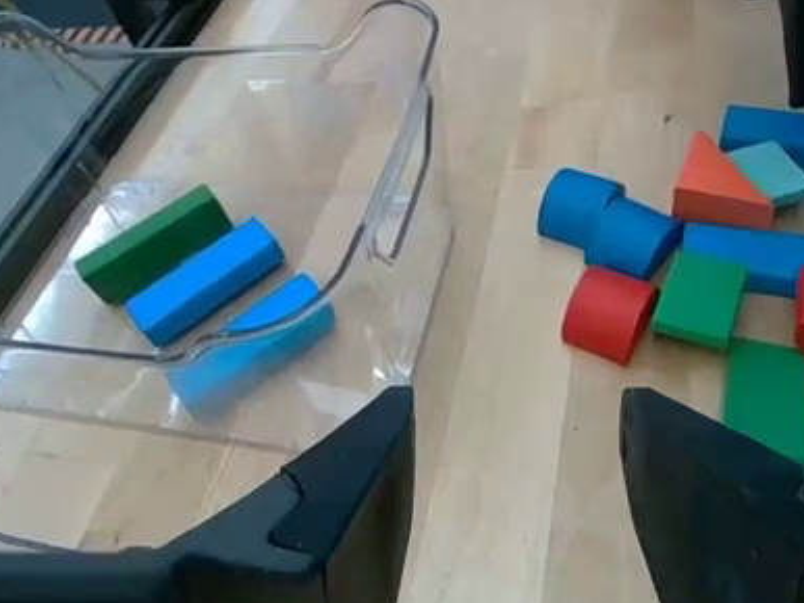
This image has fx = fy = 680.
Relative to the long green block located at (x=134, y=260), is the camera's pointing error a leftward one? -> no
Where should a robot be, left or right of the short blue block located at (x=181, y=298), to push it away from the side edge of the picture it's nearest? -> left
